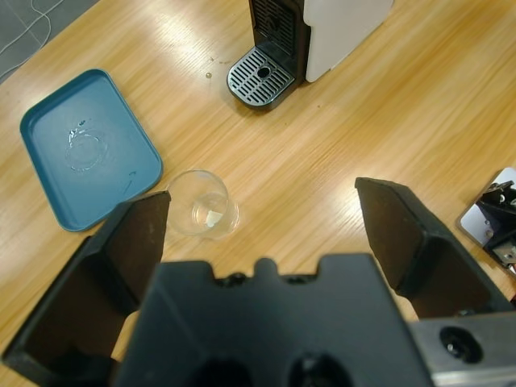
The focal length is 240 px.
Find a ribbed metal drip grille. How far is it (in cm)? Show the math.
Position in the image: (256, 90)
Endpoints: (239, 97), (274, 62)
Size in the image = sqrt((274 - 239)**2 + (97 - 62)**2) = 49 px
True size ~ 7.2 cm
Depth = focal length * true size / size in the image = 240 * 7.2 / 49 = 35.3 cm
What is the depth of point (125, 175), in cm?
35.5
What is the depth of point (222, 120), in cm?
36.2
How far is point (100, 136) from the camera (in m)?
0.37
